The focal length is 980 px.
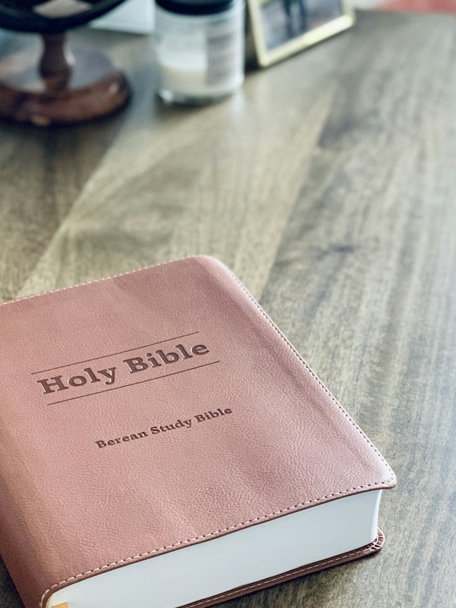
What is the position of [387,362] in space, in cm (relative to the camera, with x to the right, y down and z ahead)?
(11, 4, 65)

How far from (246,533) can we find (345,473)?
0.20 feet

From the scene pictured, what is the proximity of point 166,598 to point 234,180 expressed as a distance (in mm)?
446

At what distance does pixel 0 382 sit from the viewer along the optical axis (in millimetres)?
557

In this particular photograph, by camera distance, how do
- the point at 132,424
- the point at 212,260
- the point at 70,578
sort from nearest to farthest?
the point at 70,578 → the point at 132,424 → the point at 212,260

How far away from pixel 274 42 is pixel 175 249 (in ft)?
1.21

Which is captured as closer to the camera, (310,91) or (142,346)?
(142,346)

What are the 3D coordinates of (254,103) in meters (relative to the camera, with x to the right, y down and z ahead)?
(0.03, -0.20, 0.97)

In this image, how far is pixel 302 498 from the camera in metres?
0.49

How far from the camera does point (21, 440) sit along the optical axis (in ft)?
1.71

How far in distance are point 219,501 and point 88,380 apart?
12 centimetres

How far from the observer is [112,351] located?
1.90 feet

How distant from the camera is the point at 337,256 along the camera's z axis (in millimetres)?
760

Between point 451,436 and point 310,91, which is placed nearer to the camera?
point 451,436

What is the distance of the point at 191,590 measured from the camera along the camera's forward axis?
1.62 feet

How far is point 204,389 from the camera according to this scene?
1.82 feet

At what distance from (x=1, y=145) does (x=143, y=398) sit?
1.41 ft

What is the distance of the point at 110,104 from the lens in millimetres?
933

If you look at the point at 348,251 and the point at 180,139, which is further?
the point at 180,139

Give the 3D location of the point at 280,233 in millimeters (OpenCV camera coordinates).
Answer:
(42, -56, 783)

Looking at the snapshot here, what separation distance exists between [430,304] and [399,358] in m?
0.07

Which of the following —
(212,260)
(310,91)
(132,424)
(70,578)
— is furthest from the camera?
(310,91)

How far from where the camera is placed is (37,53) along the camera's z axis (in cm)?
98
